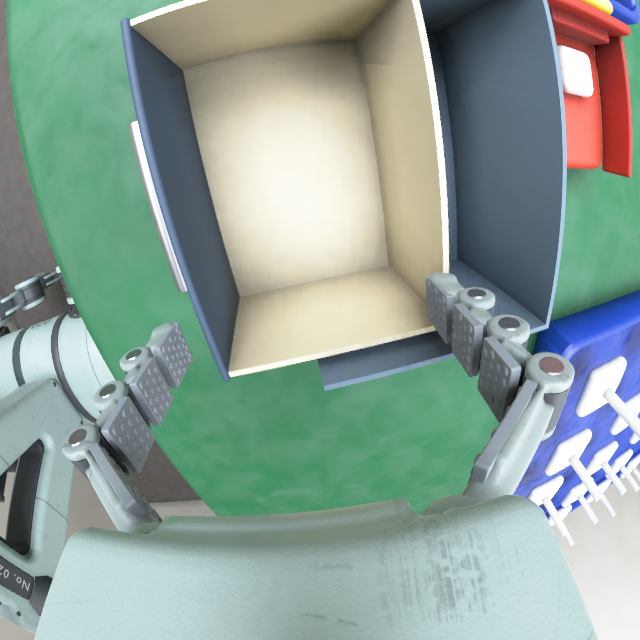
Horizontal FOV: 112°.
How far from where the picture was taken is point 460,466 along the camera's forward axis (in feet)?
1.340

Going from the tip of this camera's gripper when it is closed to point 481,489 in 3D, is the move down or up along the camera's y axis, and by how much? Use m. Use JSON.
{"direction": "down", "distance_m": 0.036}

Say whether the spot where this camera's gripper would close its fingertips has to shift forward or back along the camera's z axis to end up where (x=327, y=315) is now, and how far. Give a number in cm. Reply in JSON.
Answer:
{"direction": "forward", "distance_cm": 3.7}

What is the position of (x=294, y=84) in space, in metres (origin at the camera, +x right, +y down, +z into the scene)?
(-0.016, -0.145, 0.165)

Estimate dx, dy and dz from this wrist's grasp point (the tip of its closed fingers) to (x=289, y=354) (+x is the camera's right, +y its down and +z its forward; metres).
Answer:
(-0.007, 0.017, 0.010)

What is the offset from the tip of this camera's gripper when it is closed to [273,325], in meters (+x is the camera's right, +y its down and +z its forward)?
(-0.018, 0.004, 0.037)

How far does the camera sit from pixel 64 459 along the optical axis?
0.415 metres

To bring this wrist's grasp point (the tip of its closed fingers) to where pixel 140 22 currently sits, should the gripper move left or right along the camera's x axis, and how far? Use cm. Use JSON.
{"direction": "left", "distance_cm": 6.0}

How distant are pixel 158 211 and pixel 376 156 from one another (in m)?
0.138

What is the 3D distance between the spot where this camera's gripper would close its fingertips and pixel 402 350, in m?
0.053

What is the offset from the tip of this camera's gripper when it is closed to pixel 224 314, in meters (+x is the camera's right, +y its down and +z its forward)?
(-0.044, -0.003, 0.024)

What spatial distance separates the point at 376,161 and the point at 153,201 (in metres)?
0.140

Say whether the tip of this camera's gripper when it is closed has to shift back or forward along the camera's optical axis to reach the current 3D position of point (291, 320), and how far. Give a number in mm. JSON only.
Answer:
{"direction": "forward", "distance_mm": 39}

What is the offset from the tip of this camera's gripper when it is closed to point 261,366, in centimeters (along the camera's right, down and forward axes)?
(-2.0, 2.3, 0.6)

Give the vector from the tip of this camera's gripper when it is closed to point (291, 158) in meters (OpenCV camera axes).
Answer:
(-0.010, -0.101, 0.040)

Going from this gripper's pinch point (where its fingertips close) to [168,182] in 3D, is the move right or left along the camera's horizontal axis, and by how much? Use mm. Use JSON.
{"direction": "left", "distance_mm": 53}

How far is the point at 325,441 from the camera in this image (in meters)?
0.331

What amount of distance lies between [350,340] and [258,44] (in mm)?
177

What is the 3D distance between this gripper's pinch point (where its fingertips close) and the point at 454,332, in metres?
0.068

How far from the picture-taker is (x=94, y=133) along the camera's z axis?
16.1 cm
